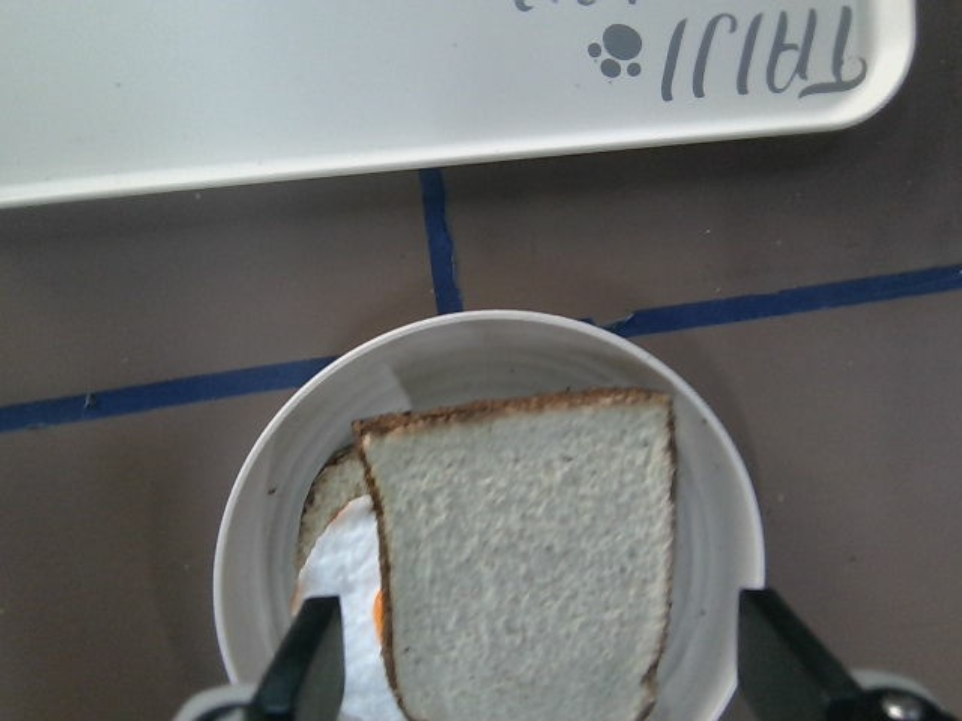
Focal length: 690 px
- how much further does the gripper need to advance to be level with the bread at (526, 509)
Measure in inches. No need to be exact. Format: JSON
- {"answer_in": 3}
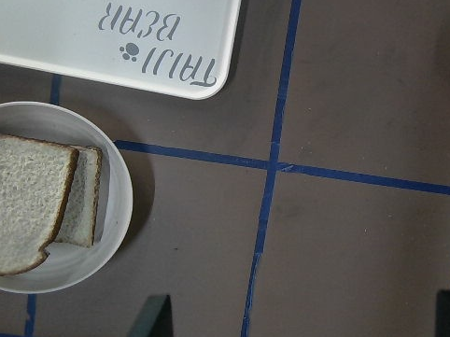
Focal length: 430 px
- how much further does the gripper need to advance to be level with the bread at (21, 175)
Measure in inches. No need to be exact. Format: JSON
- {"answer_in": 12}
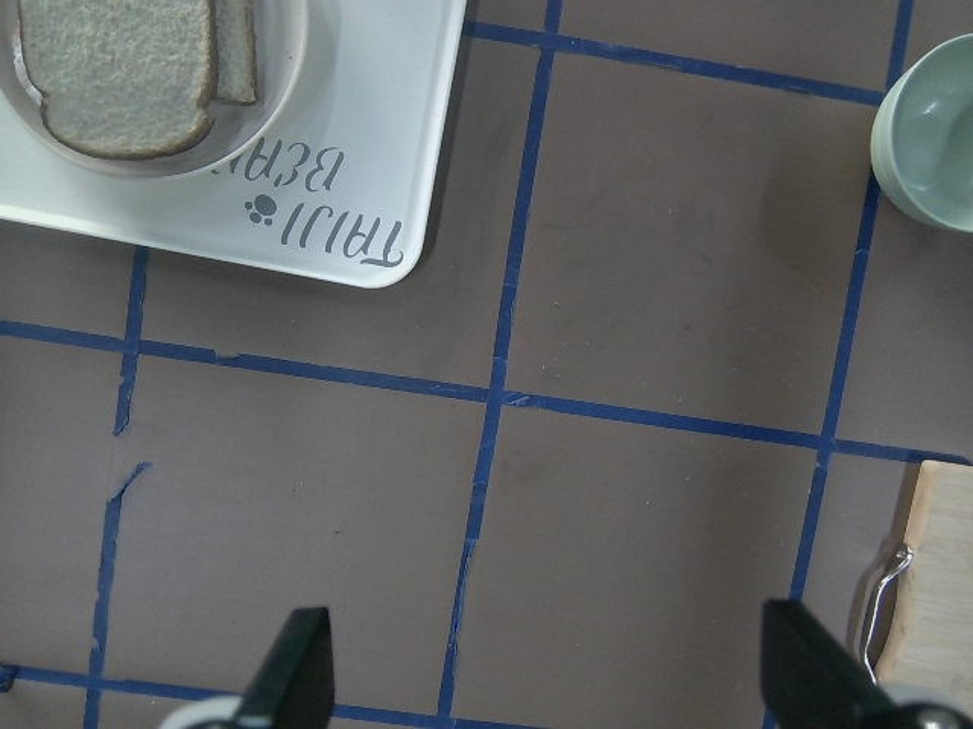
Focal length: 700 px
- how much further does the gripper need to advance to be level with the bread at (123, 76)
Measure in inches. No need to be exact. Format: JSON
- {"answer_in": 11}
